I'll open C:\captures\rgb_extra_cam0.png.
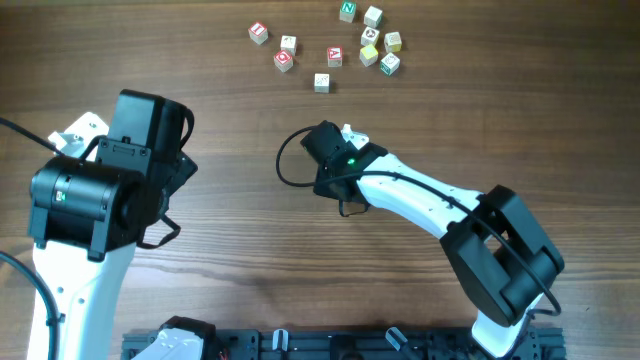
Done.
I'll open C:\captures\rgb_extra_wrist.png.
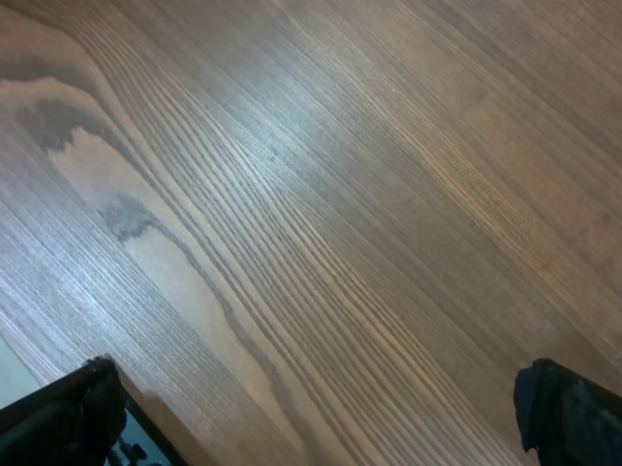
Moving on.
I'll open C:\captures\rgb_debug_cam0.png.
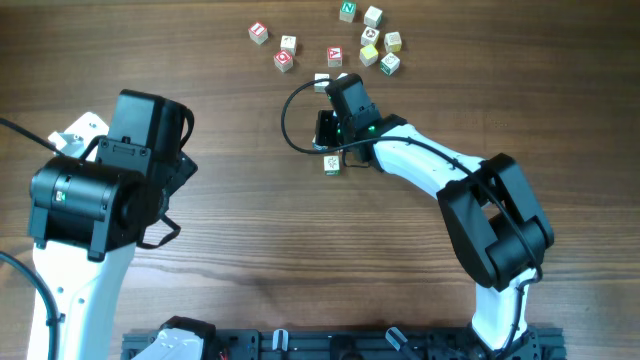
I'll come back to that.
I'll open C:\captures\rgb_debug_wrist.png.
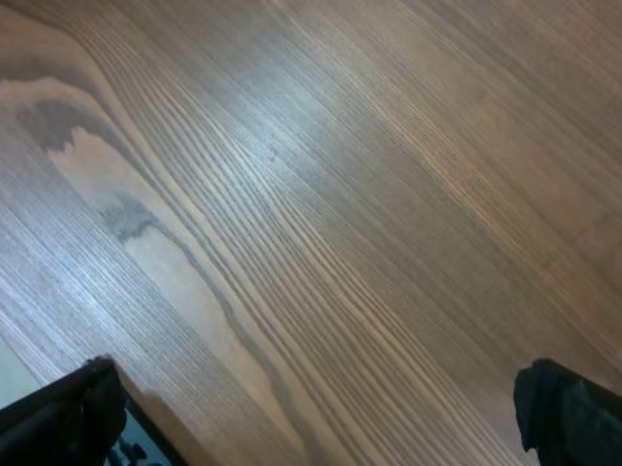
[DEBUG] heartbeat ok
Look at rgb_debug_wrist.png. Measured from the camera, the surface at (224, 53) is 438 mm away.
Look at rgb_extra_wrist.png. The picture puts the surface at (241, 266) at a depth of 406 mm.
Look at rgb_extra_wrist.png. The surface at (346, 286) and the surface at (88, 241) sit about 255 mm from each other.
